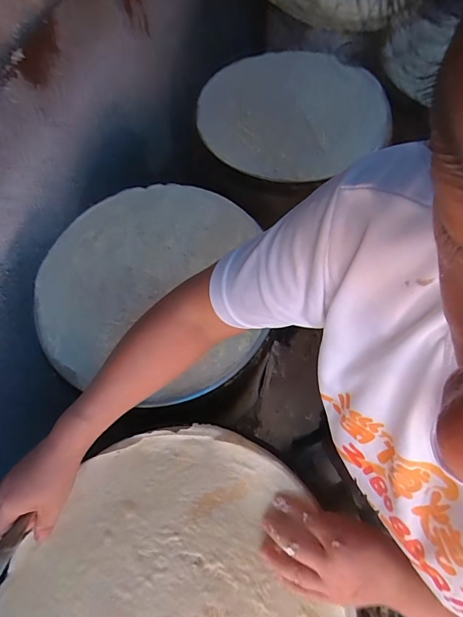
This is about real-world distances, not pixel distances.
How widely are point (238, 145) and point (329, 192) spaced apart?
509 millimetres

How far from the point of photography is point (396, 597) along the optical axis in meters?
0.369

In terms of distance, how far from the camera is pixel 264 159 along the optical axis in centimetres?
69.5

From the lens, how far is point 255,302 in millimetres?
322

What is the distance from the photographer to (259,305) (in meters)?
0.321

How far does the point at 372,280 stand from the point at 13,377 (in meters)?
0.676

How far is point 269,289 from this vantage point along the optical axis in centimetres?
30.9

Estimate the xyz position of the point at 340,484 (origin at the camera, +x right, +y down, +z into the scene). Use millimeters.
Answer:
(326, 529, 1146)

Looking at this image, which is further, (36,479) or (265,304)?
(36,479)

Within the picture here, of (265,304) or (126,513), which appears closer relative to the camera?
(265,304)

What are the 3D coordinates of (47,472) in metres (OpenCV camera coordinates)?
(-0.189, 0.169, 0.393)

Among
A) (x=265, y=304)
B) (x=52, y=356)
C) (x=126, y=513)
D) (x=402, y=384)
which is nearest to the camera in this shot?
(x=402, y=384)

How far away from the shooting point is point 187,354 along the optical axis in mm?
406

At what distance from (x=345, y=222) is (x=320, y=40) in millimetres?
886

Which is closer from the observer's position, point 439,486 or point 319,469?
point 439,486

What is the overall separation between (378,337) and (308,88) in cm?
68.8

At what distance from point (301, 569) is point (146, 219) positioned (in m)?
0.539

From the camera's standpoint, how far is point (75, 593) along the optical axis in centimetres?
41.6

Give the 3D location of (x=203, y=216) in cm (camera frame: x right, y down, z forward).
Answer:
(-4.7, -15.6, 64.6)

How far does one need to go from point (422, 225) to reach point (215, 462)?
1.234 feet

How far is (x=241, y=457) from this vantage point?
1.523 feet

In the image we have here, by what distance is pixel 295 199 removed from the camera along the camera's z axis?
730 millimetres

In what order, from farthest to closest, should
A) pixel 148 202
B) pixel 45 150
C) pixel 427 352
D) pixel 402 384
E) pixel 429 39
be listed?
pixel 429 39 → pixel 45 150 → pixel 148 202 → pixel 402 384 → pixel 427 352
